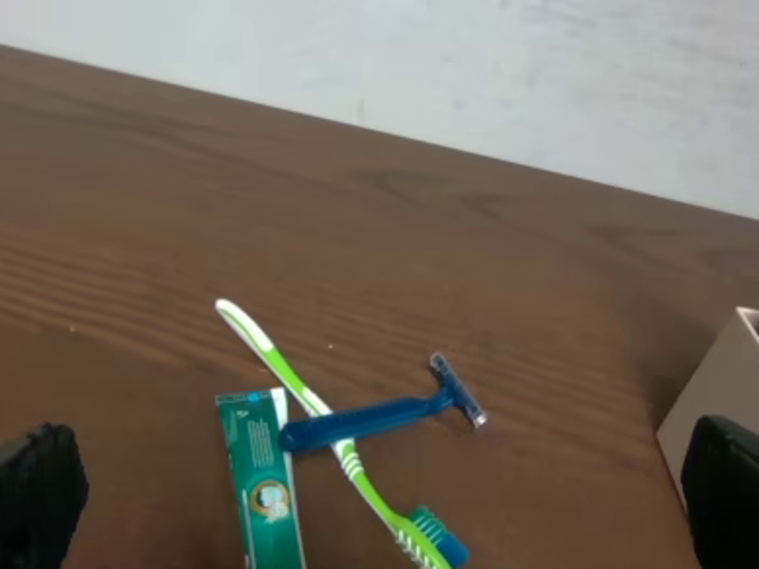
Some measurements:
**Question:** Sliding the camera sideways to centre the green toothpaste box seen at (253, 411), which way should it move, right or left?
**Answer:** Left.

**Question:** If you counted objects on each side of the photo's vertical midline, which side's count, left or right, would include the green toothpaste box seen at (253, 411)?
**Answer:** Left.

